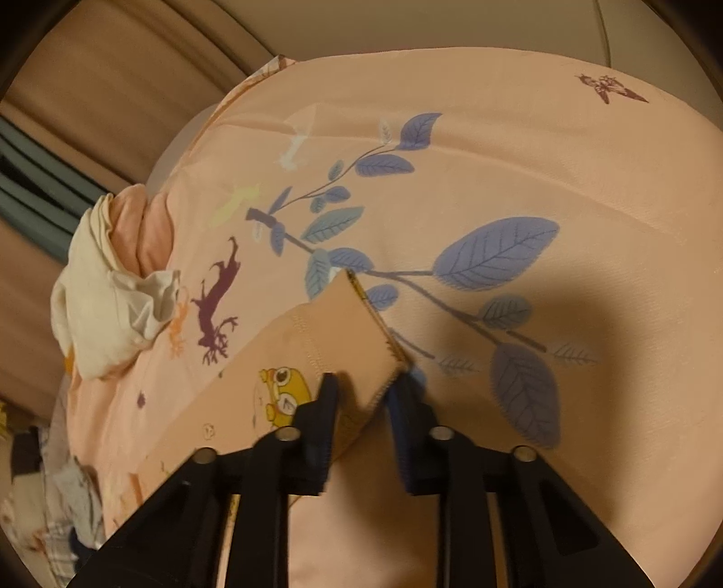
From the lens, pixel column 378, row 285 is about 0.14 meters away.
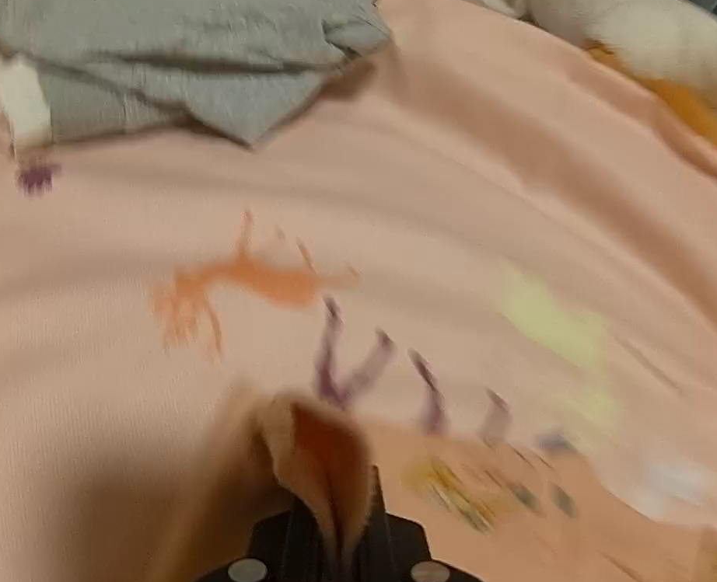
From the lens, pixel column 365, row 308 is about 0.19 meters away.
